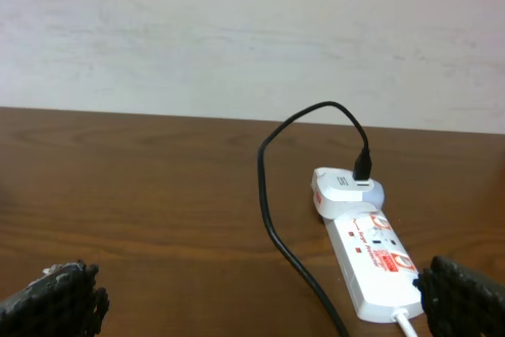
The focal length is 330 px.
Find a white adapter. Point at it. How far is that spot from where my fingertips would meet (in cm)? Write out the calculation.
Where the fingertips would meet: pixel (250, 292), depth ≈ 9.5 cm
White adapter: pixel (377, 266), depth ≈ 29.5 cm
Forward = object depth - fingertip depth = 29.5 - 9.5 = 20.0 cm
Right of the fingertips ≈ 11.4 cm
Down from the fingertips ≈ 5.0 cm
Straight-line distance = √(forward² + right² + down²) = √(20.0² + 11.4² + 5.0²) = 23.6 cm
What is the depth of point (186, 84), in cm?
58.5
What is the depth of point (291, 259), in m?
0.319
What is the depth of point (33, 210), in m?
0.365
